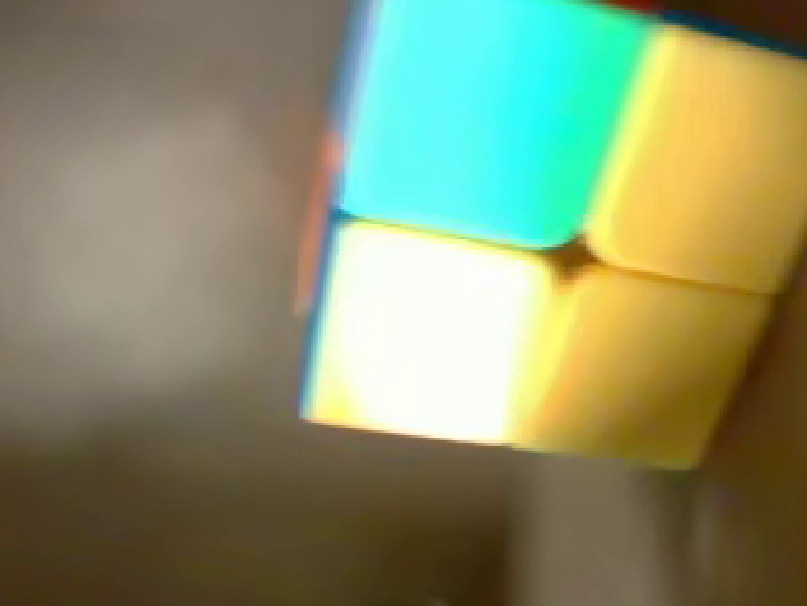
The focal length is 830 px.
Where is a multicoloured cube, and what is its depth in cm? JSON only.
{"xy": [586, 146], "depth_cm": 8.5}
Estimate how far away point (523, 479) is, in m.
0.163
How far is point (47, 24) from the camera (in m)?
0.118
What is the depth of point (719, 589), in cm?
10.4
